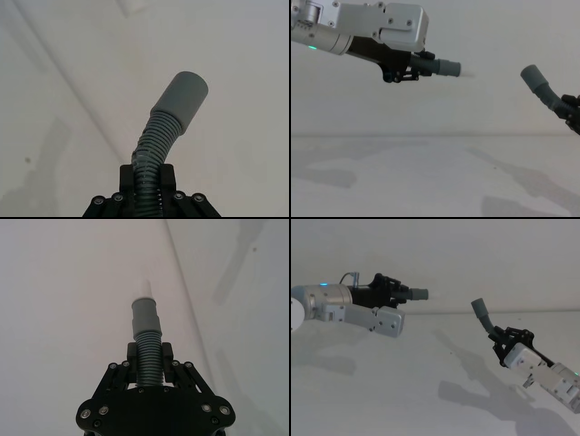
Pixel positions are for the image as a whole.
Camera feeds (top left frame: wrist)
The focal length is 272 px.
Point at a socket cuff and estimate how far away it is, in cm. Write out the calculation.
Location: (185, 100)
Edge pixels: (166, 89), (197, 111)
Size in the image = √((197 - 166)² + (111 - 89)²) = 38 px
True size ≈ 2.6 cm
Depth = focal length · true size / size in the image = 272 · 2.6 / 38 = 18.6 cm
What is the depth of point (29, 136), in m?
0.270
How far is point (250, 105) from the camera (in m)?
0.364
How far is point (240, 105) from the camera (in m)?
0.370
